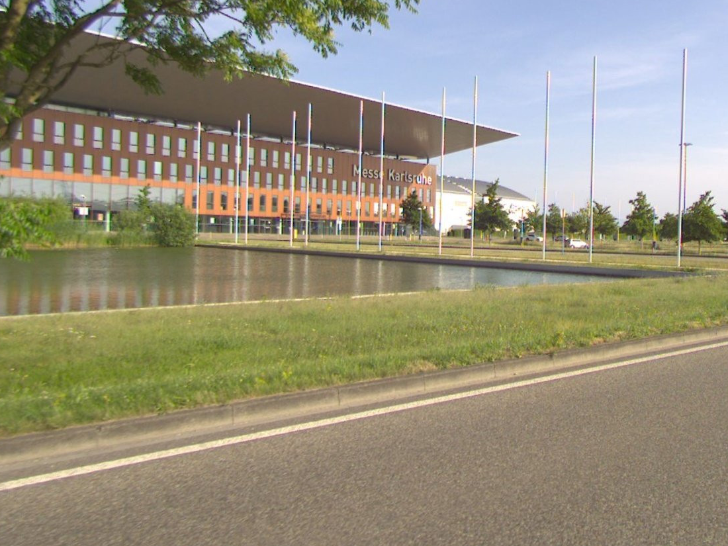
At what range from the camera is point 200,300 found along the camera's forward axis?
15578 mm

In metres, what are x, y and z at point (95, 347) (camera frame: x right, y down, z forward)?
(-3.84, 1.02, 10.23)

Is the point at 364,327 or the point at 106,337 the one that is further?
the point at 364,327

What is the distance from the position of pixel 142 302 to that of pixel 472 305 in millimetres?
7210

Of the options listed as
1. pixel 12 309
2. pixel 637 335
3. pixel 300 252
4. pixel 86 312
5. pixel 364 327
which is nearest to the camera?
pixel 637 335

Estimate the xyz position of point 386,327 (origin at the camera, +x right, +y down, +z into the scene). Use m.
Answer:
(0.46, 0.98, 12.41)

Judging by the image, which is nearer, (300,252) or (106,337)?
(106,337)

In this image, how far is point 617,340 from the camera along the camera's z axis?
8538mm

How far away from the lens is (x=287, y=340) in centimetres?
1113

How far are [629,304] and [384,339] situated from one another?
7.76 meters

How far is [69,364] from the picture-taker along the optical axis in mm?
9251

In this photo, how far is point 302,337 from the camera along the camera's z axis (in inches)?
448

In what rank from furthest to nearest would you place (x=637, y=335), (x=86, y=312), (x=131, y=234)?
(x=131, y=234), (x=86, y=312), (x=637, y=335)

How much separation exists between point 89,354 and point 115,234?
186 feet

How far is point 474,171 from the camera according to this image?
4382 cm

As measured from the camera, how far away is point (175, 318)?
42.6 ft

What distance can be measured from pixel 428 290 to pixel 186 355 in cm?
1048

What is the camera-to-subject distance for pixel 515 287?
19961 mm

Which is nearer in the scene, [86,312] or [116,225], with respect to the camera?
[86,312]

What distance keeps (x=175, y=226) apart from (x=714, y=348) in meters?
59.4

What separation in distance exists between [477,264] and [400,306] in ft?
89.3

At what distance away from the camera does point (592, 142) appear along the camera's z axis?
37.2m

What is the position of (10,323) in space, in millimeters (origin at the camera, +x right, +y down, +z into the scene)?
(-5966, 798, 12200)
